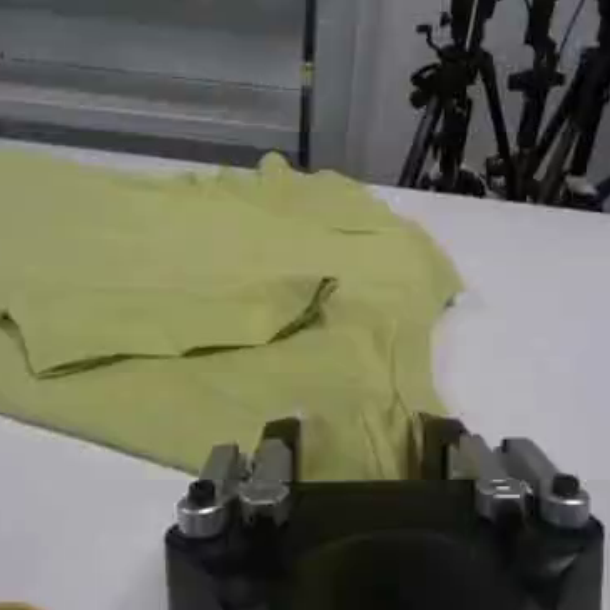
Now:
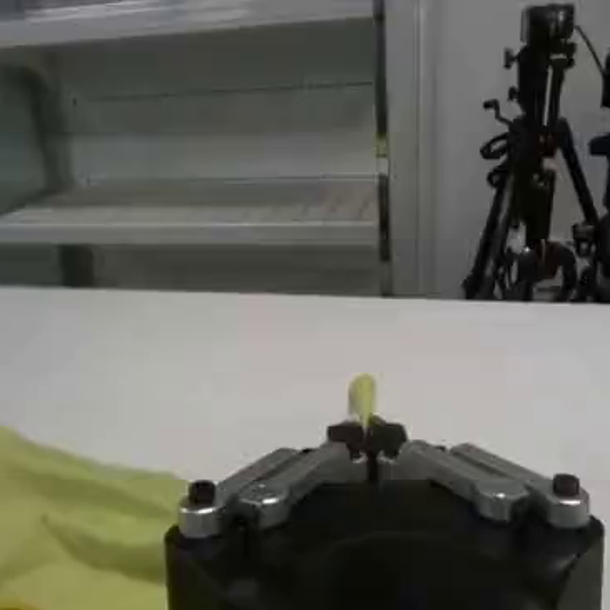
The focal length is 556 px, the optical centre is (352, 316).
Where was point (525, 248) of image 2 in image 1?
[439, 173]
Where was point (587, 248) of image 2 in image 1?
[496, 181]
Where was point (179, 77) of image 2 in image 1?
out of view
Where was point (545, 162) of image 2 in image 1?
[468, 92]
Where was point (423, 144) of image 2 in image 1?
[357, 66]
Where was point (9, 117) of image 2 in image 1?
out of view
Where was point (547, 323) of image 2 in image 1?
[426, 206]
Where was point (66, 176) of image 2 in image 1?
out of view
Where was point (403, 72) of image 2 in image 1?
out of view
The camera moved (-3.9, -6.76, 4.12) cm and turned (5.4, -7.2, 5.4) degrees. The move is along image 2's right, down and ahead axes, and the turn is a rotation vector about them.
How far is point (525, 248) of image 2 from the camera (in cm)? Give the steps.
In image 1: (439, 173)
Lens distortion: small
With the camera's turn undone = (439, 173) rotated by (-5.4, 7.2, -5.4) degrees = (498, 214)
Disparity in y = 214 - 248 = -34 px
Pixels from centre = 214 - 316 = -102 px
Depth = (focal length * move down - pixels from centre * move ahead) / disparity = (556 * (-6.76) - (-102) * 4.12) / (-34) = (-3758.56 - (-420.24)) / (-34) = -3338.32 / (-34) = 98.2 cm
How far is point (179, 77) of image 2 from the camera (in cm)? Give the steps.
In image 1: out of view, so can't triangulate
Depth by eye ≈ 129.5 cm
